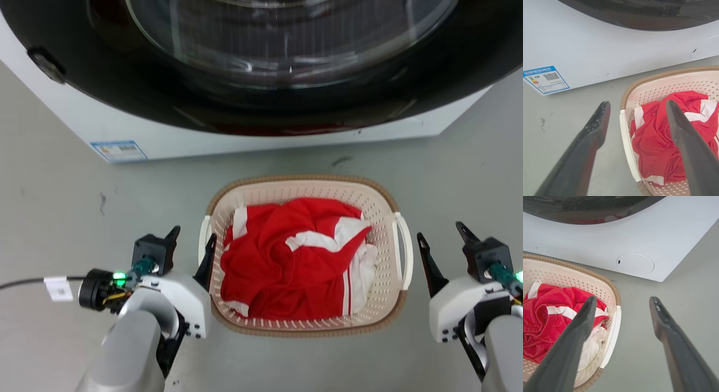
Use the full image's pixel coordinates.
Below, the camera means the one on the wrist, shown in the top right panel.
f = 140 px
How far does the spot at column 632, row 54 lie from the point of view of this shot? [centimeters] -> 34.9cm or so.
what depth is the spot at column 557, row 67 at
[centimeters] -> Around 33.1cm.
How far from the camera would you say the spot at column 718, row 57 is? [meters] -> I'd say 0.495m.
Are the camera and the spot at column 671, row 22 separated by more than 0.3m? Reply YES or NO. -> NO.
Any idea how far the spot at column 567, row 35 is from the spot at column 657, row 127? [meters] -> Approximately 0.270m.
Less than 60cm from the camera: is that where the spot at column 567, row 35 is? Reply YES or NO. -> YES.
